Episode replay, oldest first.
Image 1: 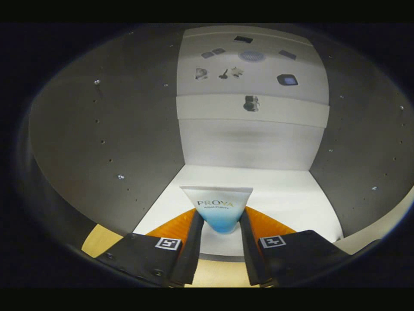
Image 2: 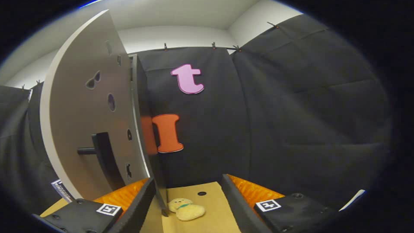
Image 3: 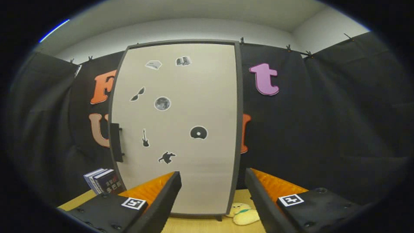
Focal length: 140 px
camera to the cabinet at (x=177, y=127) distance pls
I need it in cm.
~36.0 centimetres.
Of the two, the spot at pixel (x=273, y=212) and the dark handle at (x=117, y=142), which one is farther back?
The dark handle at (x=117, y=142).
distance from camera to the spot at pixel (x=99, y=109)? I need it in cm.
~76.6 centimetres.
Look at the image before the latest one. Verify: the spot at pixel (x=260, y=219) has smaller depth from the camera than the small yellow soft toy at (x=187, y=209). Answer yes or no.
Yes.
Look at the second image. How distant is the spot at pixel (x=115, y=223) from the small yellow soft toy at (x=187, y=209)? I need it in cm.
~66.8 centimetres.
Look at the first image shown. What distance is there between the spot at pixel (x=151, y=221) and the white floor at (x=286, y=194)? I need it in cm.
~26.8 centimetres.
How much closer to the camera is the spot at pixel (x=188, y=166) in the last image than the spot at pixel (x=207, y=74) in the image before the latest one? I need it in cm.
59.9 centimetres.
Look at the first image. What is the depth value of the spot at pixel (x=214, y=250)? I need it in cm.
~15.5 centimetres.
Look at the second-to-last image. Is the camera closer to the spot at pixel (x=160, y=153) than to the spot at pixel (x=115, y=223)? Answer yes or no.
No.
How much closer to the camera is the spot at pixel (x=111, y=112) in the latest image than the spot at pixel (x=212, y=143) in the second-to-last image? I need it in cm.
57.1 centimetres.
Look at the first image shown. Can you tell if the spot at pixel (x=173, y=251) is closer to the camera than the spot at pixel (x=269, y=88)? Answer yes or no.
Yes.
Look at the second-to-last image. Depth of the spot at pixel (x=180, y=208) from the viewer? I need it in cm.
~55.5 centimetres.
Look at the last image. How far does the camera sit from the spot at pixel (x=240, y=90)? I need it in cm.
~36.4 centimetres.
